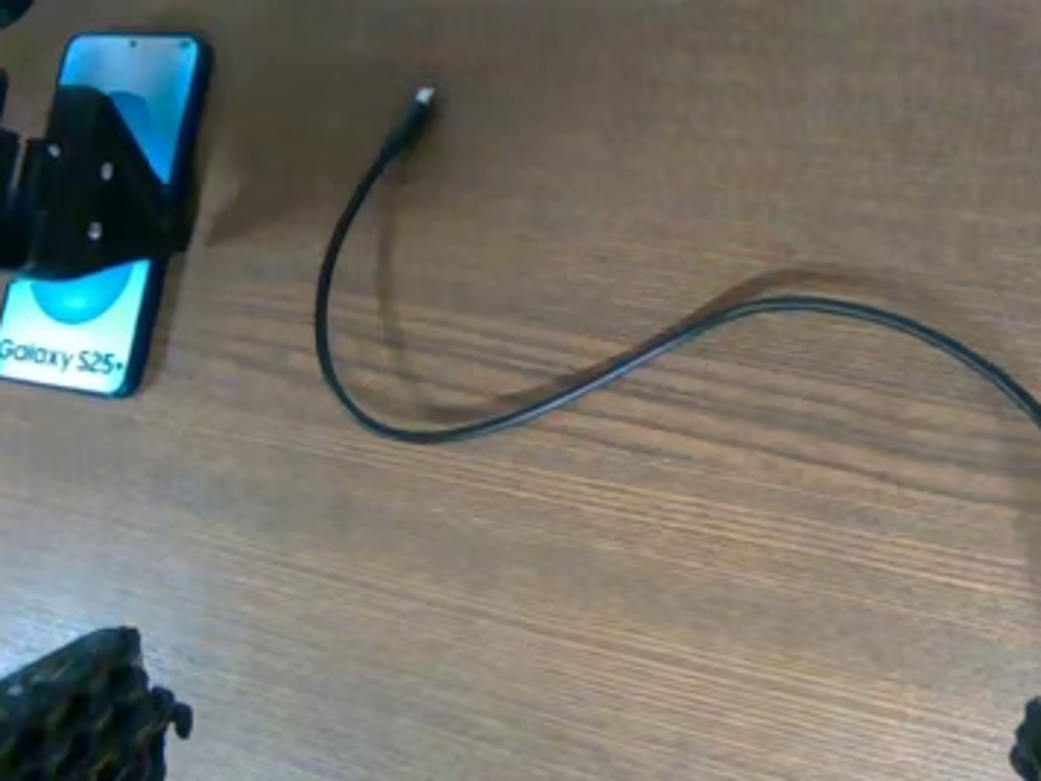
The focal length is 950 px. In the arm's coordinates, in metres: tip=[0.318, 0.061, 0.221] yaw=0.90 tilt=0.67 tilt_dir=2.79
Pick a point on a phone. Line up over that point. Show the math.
Phone: pixel (74, 329)
Where the gripper would land: (780, 581)
Error right in the image ≈ -0.289 m
Error up in the image ≈ 0.099 m
Image right, in the arm's axes = (cos(yaw), sin(yaw)) = (cos(0.90), sin(0.90)) = (0.622, 0.783)
Image up, in the arm's axes = (-sin(yaw), cos(yaw)) = (-0.783, 0.622)
Move = error right × image right + error up × image up = -0.289 × (0.622, 0.783) + 0.099 × (-0.783, 0.622) = (-0.257, -0.165) m
New position = tip + move = (0.318, 0.061) + (-0.257, -0.165) = (0.061, -0.104) m
Distance to move = √((-0.257)² + (-0.165)²) = 0.305 m
Already lined up (within 0.02 m)? 0.305 ≥ 0.02, so no
